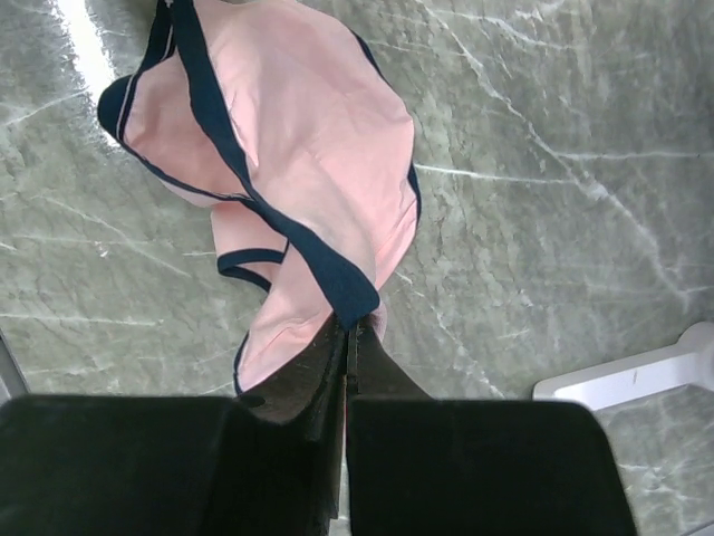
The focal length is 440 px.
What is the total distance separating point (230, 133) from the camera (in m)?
0.258

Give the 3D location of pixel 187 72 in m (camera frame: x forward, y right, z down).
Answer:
(0.239, -0.097, -0.106)

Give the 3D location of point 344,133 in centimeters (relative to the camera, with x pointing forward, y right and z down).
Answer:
(28.5, -1.4, -8.6)

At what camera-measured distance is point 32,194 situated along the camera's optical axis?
0.860ft

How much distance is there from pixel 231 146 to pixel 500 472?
0.857 ft

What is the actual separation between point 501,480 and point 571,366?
1.278 ft

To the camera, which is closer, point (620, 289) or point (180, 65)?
point (180, 65)

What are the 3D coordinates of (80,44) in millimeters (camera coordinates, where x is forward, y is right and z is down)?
(253, -166, -129)

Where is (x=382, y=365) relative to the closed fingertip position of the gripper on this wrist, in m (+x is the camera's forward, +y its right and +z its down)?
(-0.054, 0.009, 0.003)

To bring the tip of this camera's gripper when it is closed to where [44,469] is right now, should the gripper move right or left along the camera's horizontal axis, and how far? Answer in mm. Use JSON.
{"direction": "left", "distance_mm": 17}

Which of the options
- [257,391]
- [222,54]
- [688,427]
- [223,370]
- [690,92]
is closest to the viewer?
[257,391]

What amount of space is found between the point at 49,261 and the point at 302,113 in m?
0.183

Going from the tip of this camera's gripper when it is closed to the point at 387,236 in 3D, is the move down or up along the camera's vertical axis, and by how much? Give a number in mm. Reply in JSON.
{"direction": "up", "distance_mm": 39}

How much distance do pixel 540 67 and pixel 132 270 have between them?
318 mm

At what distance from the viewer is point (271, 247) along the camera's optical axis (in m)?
0.262

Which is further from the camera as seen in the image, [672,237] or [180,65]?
[672,237]

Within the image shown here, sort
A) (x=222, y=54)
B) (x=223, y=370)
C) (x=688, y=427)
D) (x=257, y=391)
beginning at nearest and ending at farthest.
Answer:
(x=257, y=391) < (x=222, y=54) < (x=223, y=370) < (x=688, y=427)

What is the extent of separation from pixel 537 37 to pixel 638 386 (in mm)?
294

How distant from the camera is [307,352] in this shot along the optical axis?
104mm

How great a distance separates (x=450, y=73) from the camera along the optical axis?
0.304 meters

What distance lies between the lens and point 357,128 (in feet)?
0.948

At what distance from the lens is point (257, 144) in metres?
0.262

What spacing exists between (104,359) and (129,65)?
187 millimetres

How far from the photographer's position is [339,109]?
0.919 feet

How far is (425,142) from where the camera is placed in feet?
1.016

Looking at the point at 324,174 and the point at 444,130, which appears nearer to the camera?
the point at 324,174

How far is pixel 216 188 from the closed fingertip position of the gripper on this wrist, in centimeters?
15.4
